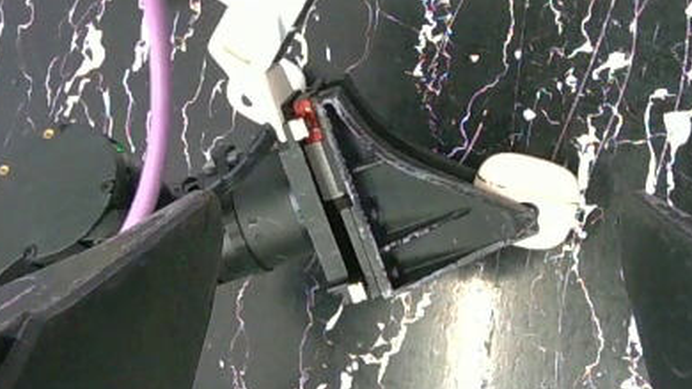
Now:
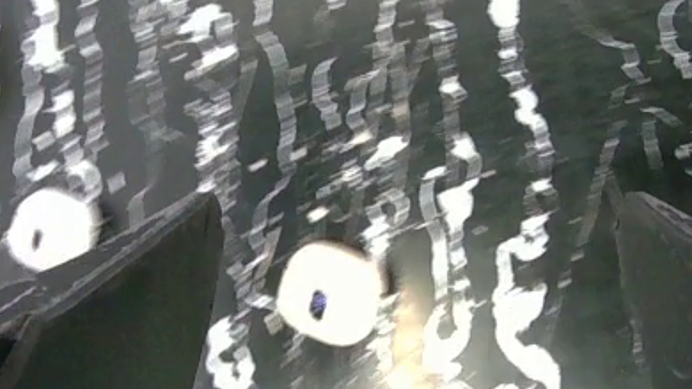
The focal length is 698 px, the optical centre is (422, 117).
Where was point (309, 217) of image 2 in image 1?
[523, 115]
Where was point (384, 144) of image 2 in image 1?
[607, 58]
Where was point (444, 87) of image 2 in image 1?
[687, 11]
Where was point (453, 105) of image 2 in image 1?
[691, 30]
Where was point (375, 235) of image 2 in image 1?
[588, 143]
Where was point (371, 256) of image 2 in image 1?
[583, 161]
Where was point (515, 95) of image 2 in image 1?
out of view
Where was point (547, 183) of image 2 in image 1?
out of view
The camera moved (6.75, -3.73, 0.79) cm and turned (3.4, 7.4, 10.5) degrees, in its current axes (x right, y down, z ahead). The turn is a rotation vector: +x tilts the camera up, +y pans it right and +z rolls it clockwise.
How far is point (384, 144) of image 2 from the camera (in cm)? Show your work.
Same point in image 1: (607, 58)
Lens distortion: small
With the camera's turn undone = (607, 58) rotated by (-3.4, -7.4, -10.5) degrees = (503, 77)
Disparity in x = 503 - 384 = 119 px
Pixels from centre = 503 - 422 = 81 px
Depth = (focal length * move right - pixels from centre * move ahead) / disparity = (698 * 6.75 - 81 * 0.79) / 119 = (4711.5 - 63.99) / 119 = 4647.51 / 119 = 39.1 cm
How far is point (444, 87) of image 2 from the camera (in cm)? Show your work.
Same point in image 1: (687, 11)
Lens distortion: small
With the camera's turn undone = (687, 11) rotated by (-3.4, -7.4, -10.5) degrees = (568, 20)
Disparity in x = 568 - 444 = 124 px
Pixels from centre = 568 - 422 = 146 px
Depth = (focal length * move right - pixels from centre * move ahead) / disparity = (698 * 6.75 - 146 * 0.79) / 124 = (4711.5 - 115.34) / 124 = 4596.16 / 124 = 37.1 cm
